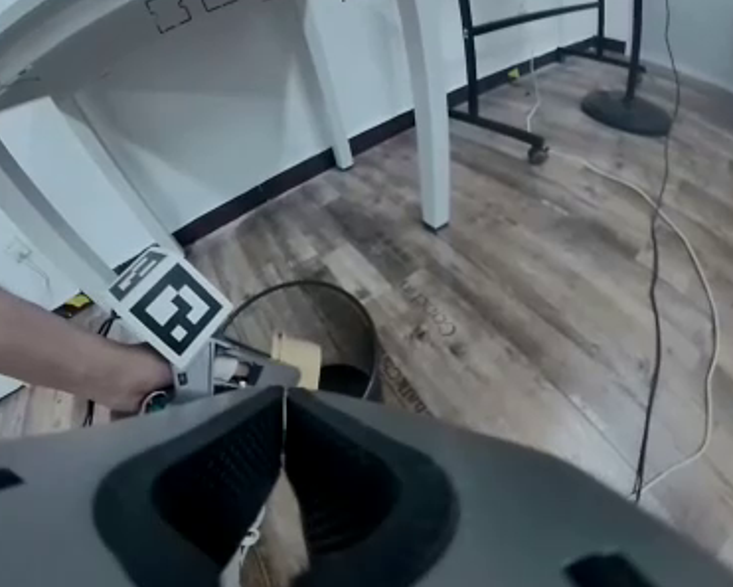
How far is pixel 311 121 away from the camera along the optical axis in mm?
948

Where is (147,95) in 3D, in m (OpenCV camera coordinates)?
(-0.620, -0.571, 0.586)

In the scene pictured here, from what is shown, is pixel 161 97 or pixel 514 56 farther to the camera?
pixel 514 56

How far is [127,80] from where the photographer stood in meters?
0.523

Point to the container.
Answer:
(346, 378)

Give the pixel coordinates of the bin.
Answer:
(342, 311)

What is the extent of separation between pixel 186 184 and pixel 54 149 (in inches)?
18.00

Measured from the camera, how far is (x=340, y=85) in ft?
3.030

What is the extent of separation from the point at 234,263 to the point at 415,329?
0.593 metres

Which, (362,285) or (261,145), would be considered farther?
(261,145)

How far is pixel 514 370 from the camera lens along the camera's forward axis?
577 mm

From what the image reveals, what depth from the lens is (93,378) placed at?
0.158 metres

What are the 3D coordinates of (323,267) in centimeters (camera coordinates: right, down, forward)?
(-11.8, -6.9, 81.3)

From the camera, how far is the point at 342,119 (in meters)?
1.017

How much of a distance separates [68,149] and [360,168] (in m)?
1.030

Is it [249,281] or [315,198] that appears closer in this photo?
[249,281]

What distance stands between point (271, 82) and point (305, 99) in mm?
141

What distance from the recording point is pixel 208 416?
0.084 metres

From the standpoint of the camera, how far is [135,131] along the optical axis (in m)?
0.629
